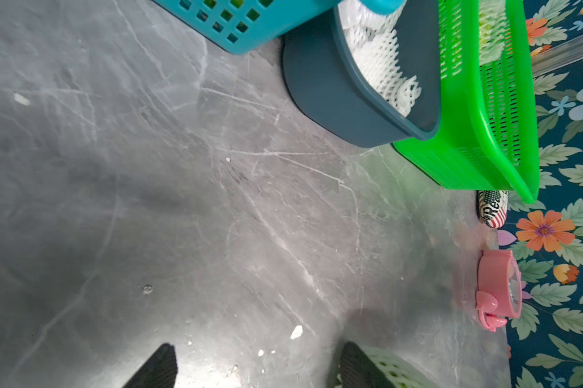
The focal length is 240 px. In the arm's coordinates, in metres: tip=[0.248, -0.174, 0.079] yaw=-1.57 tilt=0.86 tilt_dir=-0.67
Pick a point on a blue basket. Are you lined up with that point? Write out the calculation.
Blue basket: at (239, 24)
Going straight down, the gripper lands at: (198, 321)
Offset right in the picture ≈ 0.005 m
Offset up in the picture ≈ 0.171 m
Picture right, in the arm's axes = (cos(yaw), sin(yaw)) = (cos(-1.57), sin(-1.57)) = (0.001, -1.000)
Picture up, in the arm's axes = (-sin(yaw), cos(yaw)) = (1.000, 0.001)
Move = offset right × picture right + offset up × picture up = 0.005 × (0.001, -1.000) + 0.171 × (1.000, 0.001) = (0.171, -0.005) m
Goal = tip + move = (0.248, -0.174) + (0.171, -0.005) = (0.419, -0.179) m
Length of the move = √(0.171² + (-0.005)²) = 0.171 m
Lined up (within 0.02 m)? 0.171 ≥ 0.02, so no
